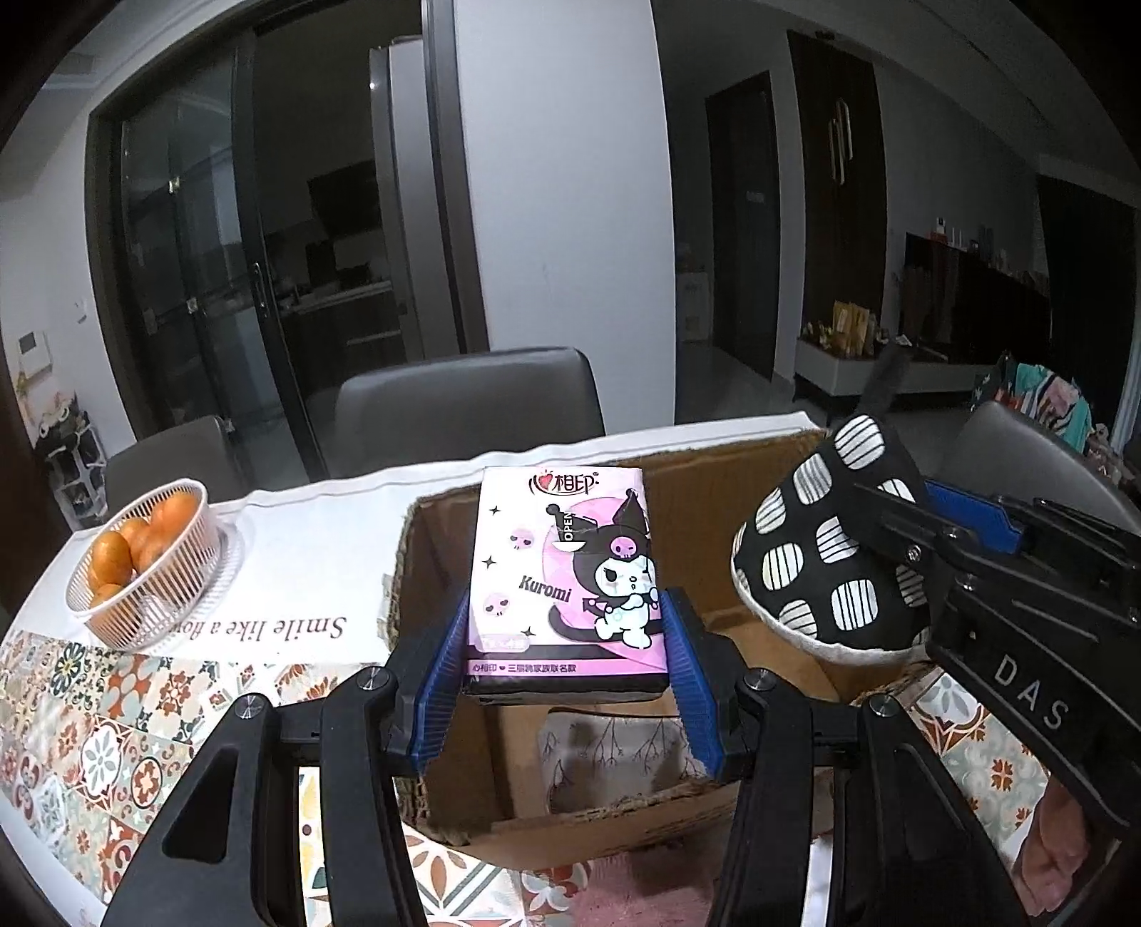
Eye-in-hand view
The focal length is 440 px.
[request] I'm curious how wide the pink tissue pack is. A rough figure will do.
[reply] Maybe 5 cm.
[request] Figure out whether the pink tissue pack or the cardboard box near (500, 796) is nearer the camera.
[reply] The nearer one is the pink tissue pack.
